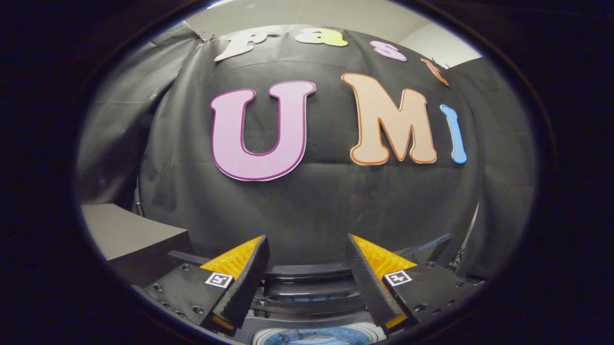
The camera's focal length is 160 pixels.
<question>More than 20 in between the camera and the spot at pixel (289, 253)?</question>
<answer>no</answer>
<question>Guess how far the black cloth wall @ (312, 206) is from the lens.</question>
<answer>Close to 14.3 in.</answer>
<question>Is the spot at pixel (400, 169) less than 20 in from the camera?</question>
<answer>yes</answer>
